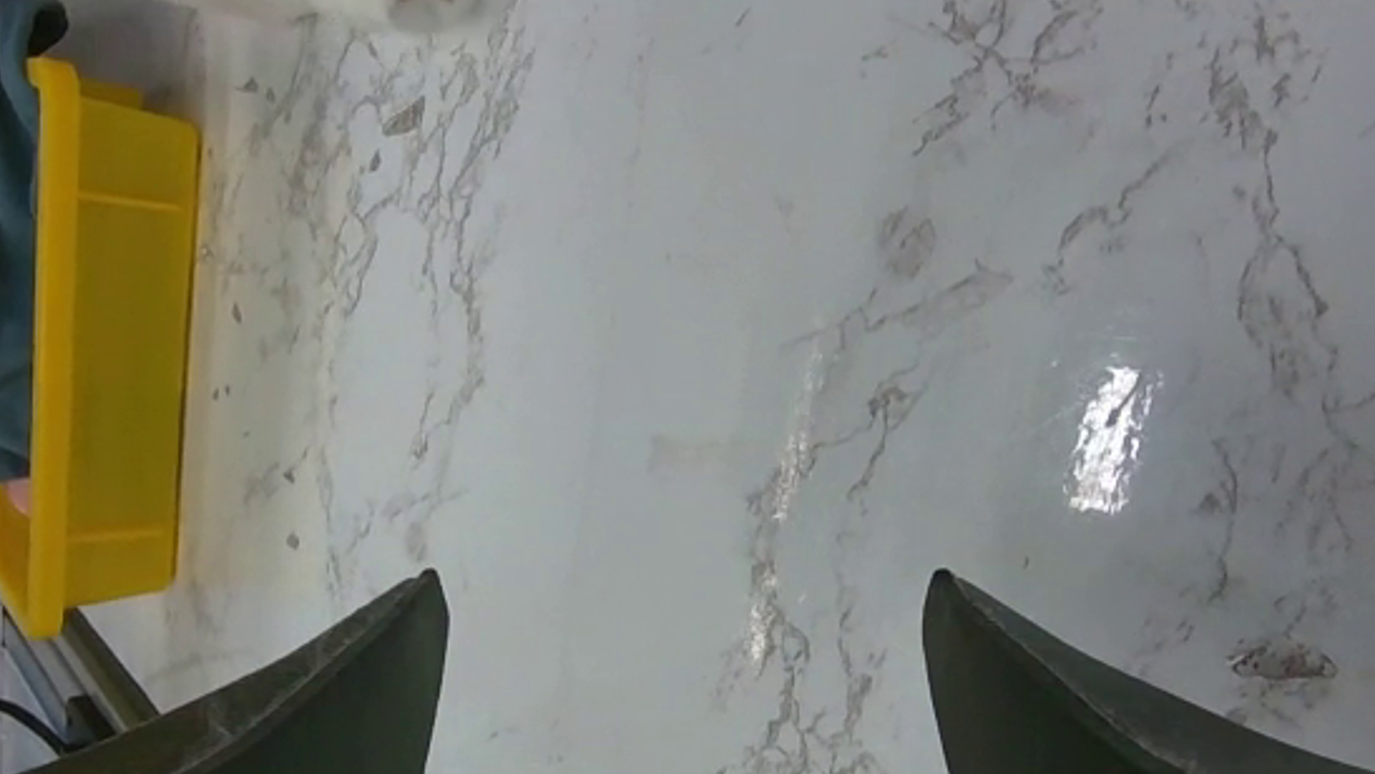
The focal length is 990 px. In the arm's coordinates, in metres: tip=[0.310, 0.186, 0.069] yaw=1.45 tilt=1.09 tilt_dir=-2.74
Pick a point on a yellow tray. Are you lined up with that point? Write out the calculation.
Yellow tray: at (116, 164)
Spot straight below the gripper: (894, 575)
Error right in the image ≈ -0.345 m
Error up in the image ≈ 0.151 m
Image right, in the arm's axes = (cos(yaw), sin(yaw)) = (cos(1.45), sin(1.45)) = (0.121, 0.993)
Image up, in the arm's axes = (-sin(yaw), cos(yaw)) = (-0.993, 0.121)
Move = error right · image right + error up · image up = -0.345 · (0.121, 0.993) + 0.151 · (-0.993, 0.121) = (-0.192, -0.324) m
Goal = tip + move = (0.310, 0.186) + (-0.192, -0.324) = (0.118, -0.138) m
Length of the move = √((-0.192)² + (-0.324)²) = 0.377 m
Lined up (within 0.02 m)? 0.377 ≥ 0.02, so no
